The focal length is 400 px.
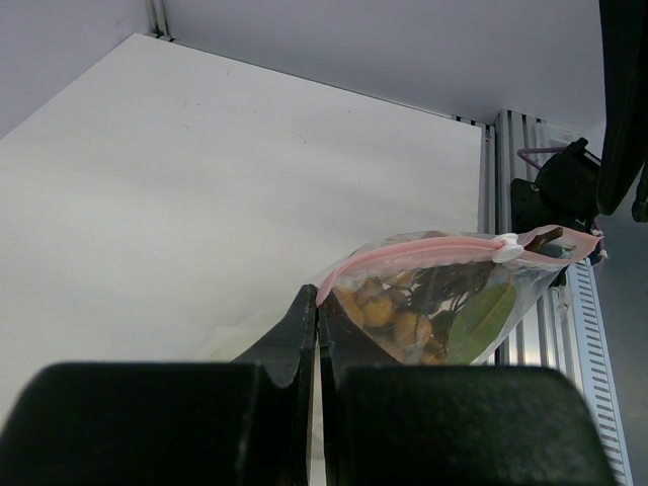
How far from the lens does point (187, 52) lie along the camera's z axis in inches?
30.02

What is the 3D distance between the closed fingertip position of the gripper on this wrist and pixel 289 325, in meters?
0.05

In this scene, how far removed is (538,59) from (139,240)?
72.4 centimetres

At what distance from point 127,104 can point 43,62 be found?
0.12m

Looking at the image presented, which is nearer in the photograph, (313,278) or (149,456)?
(149,456)

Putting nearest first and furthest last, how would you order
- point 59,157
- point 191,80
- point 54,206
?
point 54,206, point 59,157, point 191,80

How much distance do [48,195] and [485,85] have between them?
755 mm

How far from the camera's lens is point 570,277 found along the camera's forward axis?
0.55 m

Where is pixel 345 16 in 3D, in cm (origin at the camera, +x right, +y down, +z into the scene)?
(3.8, -42.7, 72.7)

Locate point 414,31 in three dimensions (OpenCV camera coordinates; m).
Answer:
(0.163, -0.393, 0.715)

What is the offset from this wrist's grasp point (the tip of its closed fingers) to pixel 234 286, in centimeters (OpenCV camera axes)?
(-10.7, 2.8, 32.5)

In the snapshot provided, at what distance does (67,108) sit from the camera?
618mm

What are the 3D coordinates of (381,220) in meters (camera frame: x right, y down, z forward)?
(0.080, -0.038, 0.570)

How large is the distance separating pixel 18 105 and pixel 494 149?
773 mm

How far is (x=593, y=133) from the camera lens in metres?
0.77

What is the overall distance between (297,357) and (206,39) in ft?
3.01

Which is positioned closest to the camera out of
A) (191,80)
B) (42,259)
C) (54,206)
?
(42,259)

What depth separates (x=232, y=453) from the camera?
0.096 feet

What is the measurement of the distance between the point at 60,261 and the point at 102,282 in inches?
2.42

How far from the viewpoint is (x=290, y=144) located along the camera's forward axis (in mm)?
641

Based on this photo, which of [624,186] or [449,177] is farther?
[449,177]

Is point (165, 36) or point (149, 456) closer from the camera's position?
point (149, 456)

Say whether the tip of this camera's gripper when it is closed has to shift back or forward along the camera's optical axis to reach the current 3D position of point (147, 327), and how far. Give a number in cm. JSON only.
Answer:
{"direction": "forward", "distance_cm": 28.0}

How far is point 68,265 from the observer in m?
0.46

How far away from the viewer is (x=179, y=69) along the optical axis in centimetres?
72.4

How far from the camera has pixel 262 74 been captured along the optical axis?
751 mm

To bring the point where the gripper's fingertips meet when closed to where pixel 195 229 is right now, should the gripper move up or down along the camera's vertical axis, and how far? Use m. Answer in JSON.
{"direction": "up", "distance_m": 0.042}
